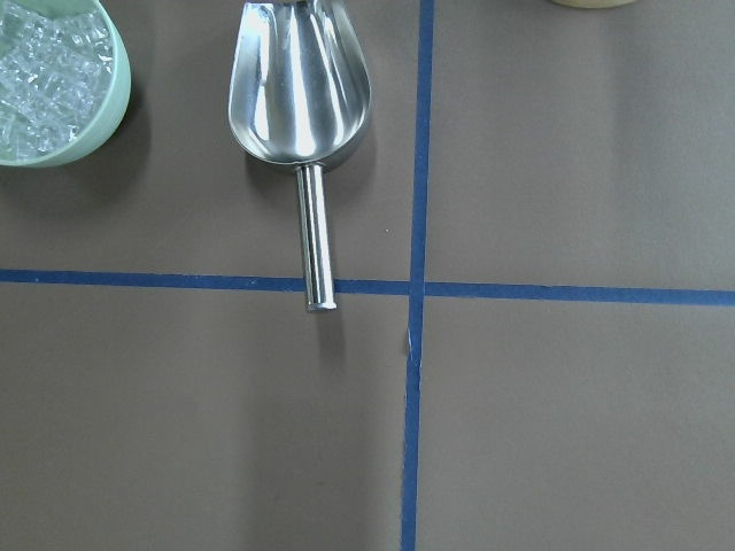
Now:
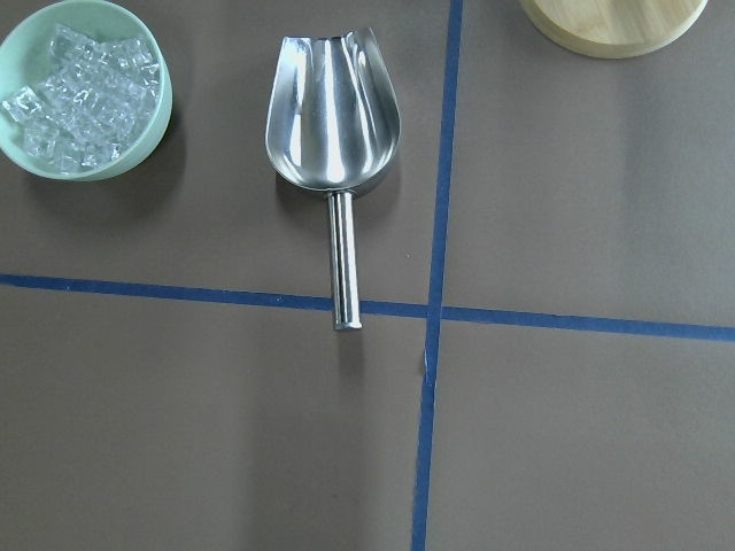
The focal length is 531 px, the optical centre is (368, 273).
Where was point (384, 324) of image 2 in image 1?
[364, 303]
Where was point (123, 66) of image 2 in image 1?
[77, 43]
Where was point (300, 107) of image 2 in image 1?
[265, 78]
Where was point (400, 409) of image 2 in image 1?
[384, 391]
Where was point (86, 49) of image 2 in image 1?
[37, 27]
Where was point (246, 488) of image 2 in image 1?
[229, 479]
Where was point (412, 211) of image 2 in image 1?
[390, 183]
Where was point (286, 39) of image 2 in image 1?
[247, 5]
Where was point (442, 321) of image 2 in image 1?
[426, 298]
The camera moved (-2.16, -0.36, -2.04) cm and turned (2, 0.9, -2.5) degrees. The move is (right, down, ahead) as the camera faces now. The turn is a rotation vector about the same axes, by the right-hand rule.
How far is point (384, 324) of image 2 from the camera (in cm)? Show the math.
Same point in image 1: (364, 303)
Lens distortion: small
With the camera's turn undone = (364, 303) rotated by (-2, -0.9, 2.5) degrees = (354, 321)
Disparity in x = 354 - 384 = -30 px
Pixels from centre = 354 - 368 = -14 px
Depth = (focal length × move right - pixels from centre × move ahead) / disparity = (531 × (-2.16) - (-14) × (-2.04)) / (-30) = (-1146.96 - 28.56) / (-30) = -1175.52 / (-30) = 39.2 cm
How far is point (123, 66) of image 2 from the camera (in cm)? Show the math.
Same point in image 1: (77, 43)
Lens distortion: small
With the camera's turn undone = (77, 43) rotated by (-2, -0.9, 2.5) degrees = (80, 50)
Disparity in x = 80 - 123 = -43 px
Pixels from centre = 80 - 368 = -288 px
Depth = (focal length × move right - pixels from centre × move ahead) / disparity = (531 × (-2.16) - (-288) × (-2.04)) / (-43) = (-1146.96 - 587.52) / (-43) = -1734.48 / (-43) = 40.3 cm
